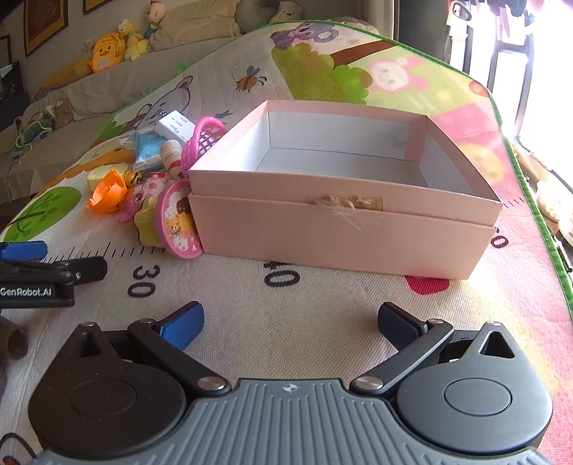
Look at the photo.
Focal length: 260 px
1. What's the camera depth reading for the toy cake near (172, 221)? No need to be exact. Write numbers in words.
Seven inches
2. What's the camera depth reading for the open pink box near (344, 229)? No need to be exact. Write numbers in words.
Six inches
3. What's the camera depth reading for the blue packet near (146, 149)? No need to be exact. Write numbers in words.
Eleven inches
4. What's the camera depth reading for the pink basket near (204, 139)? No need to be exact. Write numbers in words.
Eight inches
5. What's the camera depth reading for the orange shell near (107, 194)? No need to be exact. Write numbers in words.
Eight inches
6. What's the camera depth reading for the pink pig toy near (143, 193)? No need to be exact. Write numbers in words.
Eight inches
